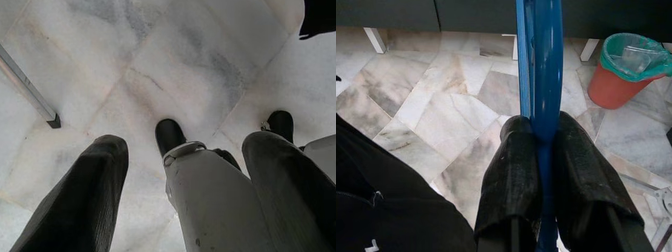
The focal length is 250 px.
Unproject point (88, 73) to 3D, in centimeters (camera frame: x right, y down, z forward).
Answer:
(-19.7, -13.0, 61.5)

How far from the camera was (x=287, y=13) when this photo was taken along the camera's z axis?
0.622m

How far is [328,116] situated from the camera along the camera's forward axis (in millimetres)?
654

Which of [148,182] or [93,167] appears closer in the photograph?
[93,167]

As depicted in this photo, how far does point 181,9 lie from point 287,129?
40.3 centimetres

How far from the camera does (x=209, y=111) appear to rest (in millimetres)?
636

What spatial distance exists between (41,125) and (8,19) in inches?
10.44

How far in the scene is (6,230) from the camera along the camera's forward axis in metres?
0.641

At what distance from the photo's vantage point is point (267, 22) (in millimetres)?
622

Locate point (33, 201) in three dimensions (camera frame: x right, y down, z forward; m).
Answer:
(-0.350, 0.197, 0.637)

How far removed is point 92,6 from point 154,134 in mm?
348

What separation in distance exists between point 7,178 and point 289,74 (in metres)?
0.776

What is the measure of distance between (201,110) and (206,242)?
0.526 meters

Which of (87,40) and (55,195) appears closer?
(55,195)

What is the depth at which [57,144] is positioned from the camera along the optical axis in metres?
0.626

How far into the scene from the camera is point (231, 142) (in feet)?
2.120

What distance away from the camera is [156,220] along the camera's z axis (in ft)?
2.131

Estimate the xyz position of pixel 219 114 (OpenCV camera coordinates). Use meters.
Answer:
(0.134, -0.028, 0.638)

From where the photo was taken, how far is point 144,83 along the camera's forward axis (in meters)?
0.623

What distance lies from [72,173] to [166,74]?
0.574m

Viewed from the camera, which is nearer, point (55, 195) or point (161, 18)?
point (55, 195)
